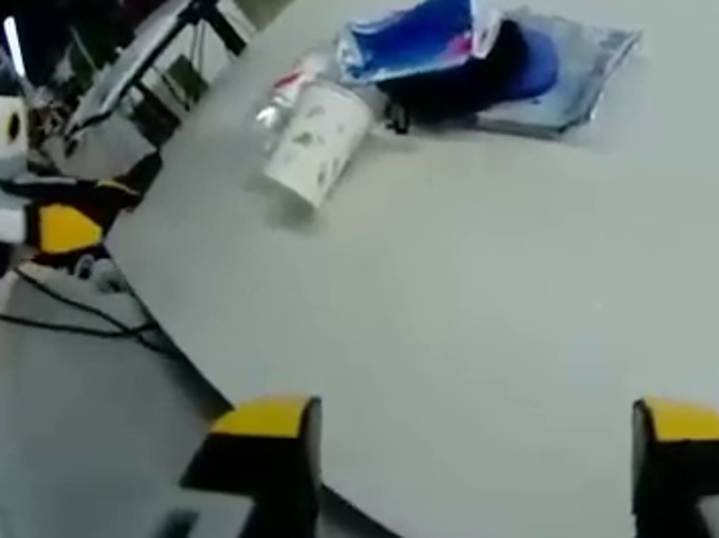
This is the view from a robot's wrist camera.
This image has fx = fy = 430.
the surface at column 483, row 131 depth (from camera) - 0.278 metres
the surface at column 392, row 174 ↔ the surface at column 447, row 414 distance - 0.178 metres
Euclidean distance the surface at column 650, row 471 to the surface at column 324, row 479 - 0.195 metres
measured depth of the surface at column 324, row 479 - 0.225 metres
depth to the surface at column 650, row 471 - 0.065 metres
